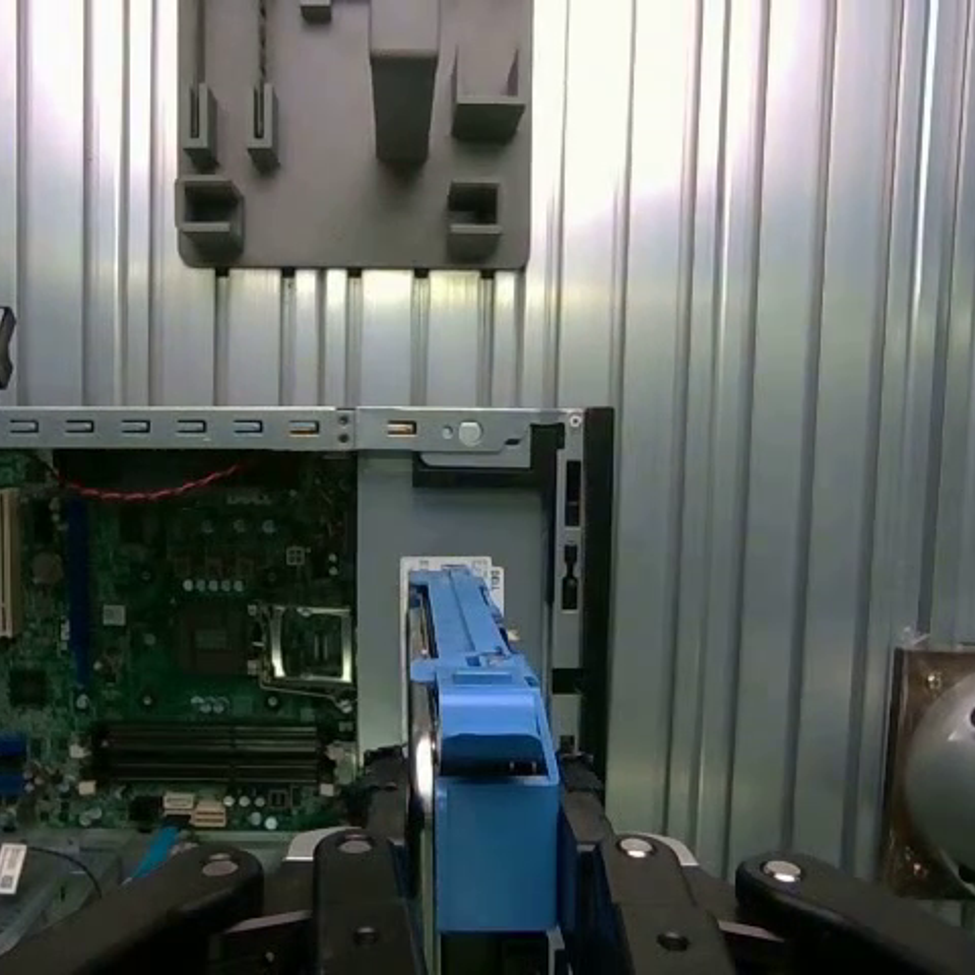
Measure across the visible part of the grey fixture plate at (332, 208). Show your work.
Real size ≈ 20.0 cm
Opposite edges: (180, 132), (529, 135)
Size in the image = sqrt((529 - 180)^2 + (135 - 132)^2) = 349 px
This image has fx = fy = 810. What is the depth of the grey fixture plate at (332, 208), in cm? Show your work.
Distance = focal length * real size / size in the image = 810 * 20.0 / 349 = 46.4 cm
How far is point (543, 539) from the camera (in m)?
0.329
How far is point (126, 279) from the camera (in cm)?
48.1
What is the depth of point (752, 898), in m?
0.104
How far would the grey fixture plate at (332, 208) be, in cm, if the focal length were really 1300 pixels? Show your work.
Distance = focal length * real size / size in the image = 1300 * 20.0 / 349 = 74.5 cm
